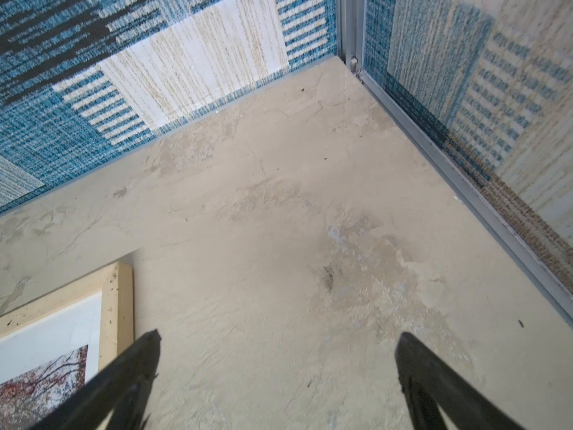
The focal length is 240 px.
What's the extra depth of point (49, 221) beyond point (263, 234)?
8.5cm
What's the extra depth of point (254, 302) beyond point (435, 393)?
15.8cm
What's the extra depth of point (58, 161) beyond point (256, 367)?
18.0cm
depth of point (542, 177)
21.1cm
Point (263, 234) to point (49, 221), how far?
34.0cm
